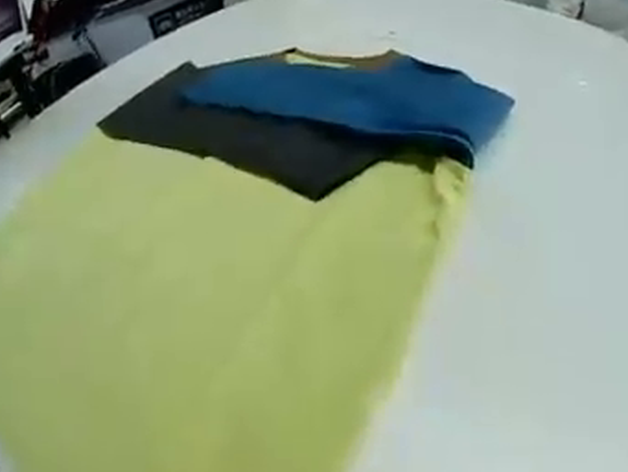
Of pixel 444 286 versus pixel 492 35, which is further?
pixel 492 35

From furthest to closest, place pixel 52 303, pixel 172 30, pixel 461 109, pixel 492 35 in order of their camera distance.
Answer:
pixel 172 30
pixel 492 35
pixel 461 109
pixel 52 303

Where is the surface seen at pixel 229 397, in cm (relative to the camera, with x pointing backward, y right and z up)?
(-14.7, -3.5, -6.6)

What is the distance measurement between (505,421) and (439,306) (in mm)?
60

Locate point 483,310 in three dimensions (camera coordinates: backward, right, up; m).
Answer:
(-0.167, 0.079, -0.032)

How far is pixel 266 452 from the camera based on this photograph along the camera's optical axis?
5.11 inches

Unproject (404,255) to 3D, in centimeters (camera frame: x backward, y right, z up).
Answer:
(-19.2, 4.5, -0.9)

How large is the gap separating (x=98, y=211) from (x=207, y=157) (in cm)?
9.0

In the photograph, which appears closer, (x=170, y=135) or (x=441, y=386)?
(x=441, y=386)

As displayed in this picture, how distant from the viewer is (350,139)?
270 millimetres

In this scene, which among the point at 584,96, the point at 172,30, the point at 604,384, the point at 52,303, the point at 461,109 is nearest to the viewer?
the point at 604,384

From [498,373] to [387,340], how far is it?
0.167 ft

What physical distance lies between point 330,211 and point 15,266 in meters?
0.235

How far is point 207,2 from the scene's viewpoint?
6.643 ft

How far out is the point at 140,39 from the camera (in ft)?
6.228

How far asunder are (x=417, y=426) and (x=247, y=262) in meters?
0.115

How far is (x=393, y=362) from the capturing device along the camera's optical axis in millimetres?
152

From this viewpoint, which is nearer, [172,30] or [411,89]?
[411,89]

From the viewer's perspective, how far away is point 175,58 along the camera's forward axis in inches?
20.87

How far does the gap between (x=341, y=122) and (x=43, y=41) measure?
2.994 metres

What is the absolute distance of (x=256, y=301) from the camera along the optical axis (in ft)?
0.594

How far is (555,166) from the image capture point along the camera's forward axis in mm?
244

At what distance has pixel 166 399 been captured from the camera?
0.149m
